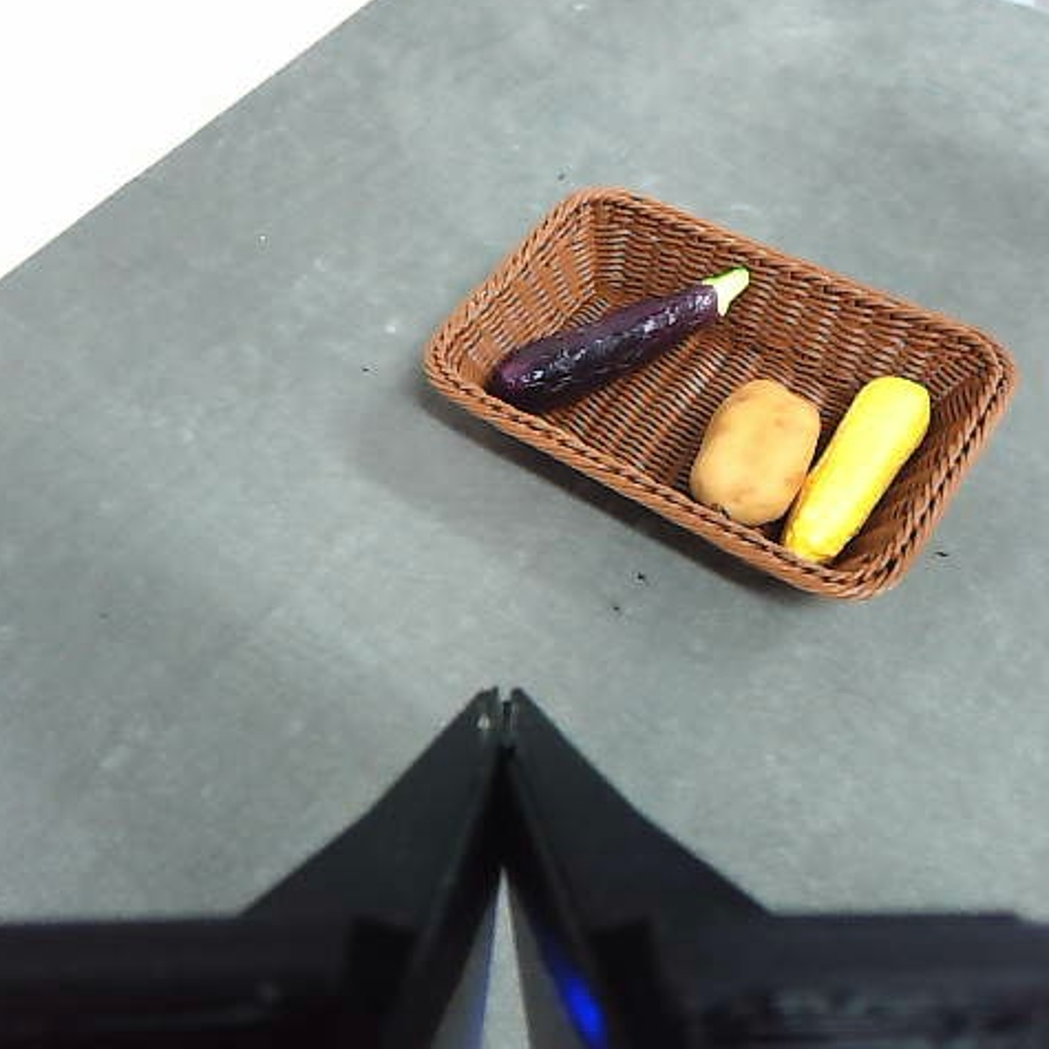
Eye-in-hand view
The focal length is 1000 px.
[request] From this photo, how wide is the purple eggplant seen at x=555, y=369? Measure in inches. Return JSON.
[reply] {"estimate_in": 1.4}
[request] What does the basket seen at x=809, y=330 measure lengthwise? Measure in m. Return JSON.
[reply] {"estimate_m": 0.299}
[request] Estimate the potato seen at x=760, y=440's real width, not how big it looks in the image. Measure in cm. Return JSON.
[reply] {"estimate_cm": 6.1}
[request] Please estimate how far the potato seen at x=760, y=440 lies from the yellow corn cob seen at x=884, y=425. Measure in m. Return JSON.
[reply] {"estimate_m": 0.065}
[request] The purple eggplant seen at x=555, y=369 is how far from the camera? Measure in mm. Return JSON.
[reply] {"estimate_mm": 599}
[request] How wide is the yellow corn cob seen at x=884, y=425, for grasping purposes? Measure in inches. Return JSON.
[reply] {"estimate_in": 1.5}
